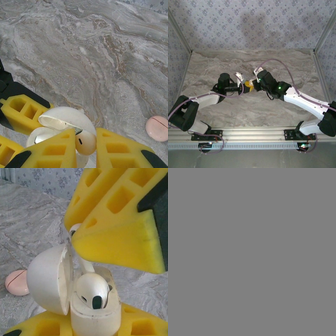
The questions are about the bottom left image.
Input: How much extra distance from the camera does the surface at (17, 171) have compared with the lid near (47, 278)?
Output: Estimated 634 mm.
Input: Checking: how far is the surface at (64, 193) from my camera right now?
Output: Around 689 mm.
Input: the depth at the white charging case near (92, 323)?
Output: I'd estimate 55 mm.
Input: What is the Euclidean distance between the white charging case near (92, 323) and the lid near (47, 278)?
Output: Roughly 22 mm in a straight line.
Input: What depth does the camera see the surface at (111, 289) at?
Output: The camera is 67 mm from the surface at (111, 289).
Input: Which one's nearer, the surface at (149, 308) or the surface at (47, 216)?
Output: The surface at (149, 308) is nearer.
